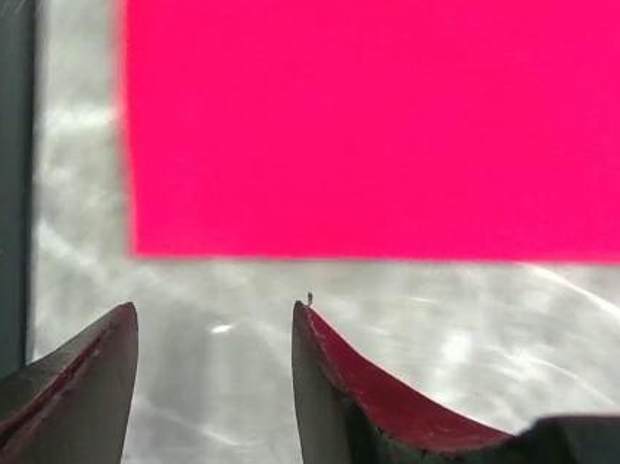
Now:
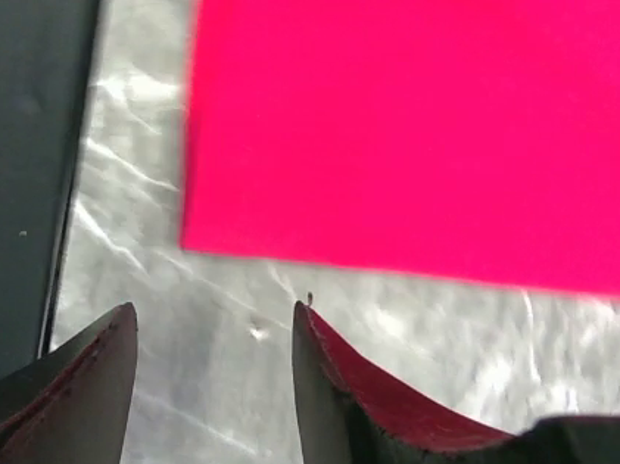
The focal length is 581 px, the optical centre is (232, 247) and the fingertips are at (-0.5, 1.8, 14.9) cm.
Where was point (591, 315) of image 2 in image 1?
[536, 281]
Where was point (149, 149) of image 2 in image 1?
[97, 170]
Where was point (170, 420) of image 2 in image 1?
[151, 418]
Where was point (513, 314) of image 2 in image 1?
[459, 287]
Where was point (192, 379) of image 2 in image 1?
[166, 377]
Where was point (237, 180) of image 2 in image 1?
[178, 189]
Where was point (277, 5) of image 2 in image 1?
[191, 26]
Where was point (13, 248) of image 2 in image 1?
out of view
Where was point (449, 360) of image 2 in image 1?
[408, 337]
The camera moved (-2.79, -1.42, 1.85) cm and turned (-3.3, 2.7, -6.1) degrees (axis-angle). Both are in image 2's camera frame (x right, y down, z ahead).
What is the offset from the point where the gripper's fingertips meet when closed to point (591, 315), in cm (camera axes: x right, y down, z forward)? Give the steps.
Match in image 1: (536, 281)
Lens distortion: small
With the camera's turn undone = (536, 281) rotated by (3.3, -2.7, 6.1) degrees = (498, 277)
Parallax in x = 498 - 591 = -93 px
Pixels from centre = 498 - 232 = 266 px
Depth = (focal length × move right - pixels from centre × move ahead) / parallax = (581 × (-2.79) - 266 × 1.85) / (-93) = (-1620.99 - 492.1) / (-93) = -2113.09 / (-93) = 22.7 cm
Right of the camera ≈ 14.2 cm
Down from the camera ≈ 2.7 cm
Offset = (right, down, depth) - fingertips = (14.2, 2.7, 22.7) - (-0.5, 1.8, 14.9) = (14.7, 0.9, 7.8) cm
If I closed now, would that point be between the fingertips? no
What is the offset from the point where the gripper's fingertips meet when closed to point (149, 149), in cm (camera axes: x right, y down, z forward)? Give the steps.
Match in image 1: (97, 170)
Lens distortion: small
With the camera's turn undone = (97, 170) rotated by (3.3, -2.7, 6.1) degrees = (77, 119)
Parallax in x = 77 - 149 = -72 px
Pixels from centre = 77 - 232 = -155 px
Depth = (focal length × move right - pixels from centre × move ahead) / parallax = (581 × (-2.79) - (-155) × 1.85) / (-72) = (-1620.99 - (-286.75)) / (-72) = -1334.24 / (-72) = 18.5 cm
Right of the camera = (x - centre x) × depth / focal length = (149 - 232) × 18.5 / 581 = -2.6 cm
Down from the camera = (y - centre y) × depth / focal length = (149 - 247) × 18.5 / 581 = -3.1 cm
Offset = (right, down, depth) - fingertips = (-2.6, -3.1, 18.5) - (-0.5, 1.8, 14.9) = (-2.1, -4.9, 3.6) cm
If I closed now, would that point be between the fingertips? no
